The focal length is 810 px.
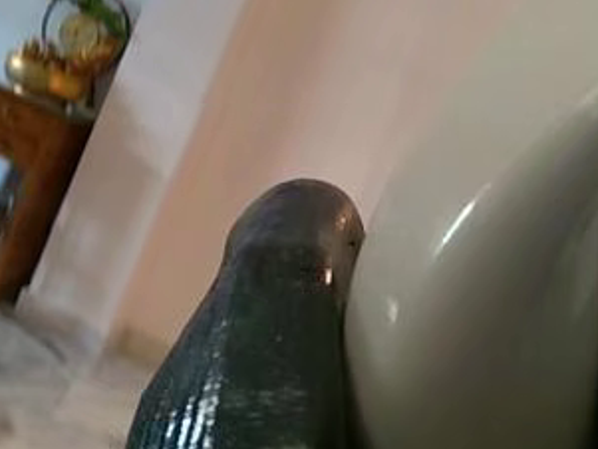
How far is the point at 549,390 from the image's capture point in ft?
0.193

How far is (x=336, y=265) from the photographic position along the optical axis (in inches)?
2.83

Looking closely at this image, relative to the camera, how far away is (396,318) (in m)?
0.060

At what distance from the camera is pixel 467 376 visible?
58 mm

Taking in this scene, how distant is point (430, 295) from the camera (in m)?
0.058

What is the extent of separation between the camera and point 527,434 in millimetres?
59
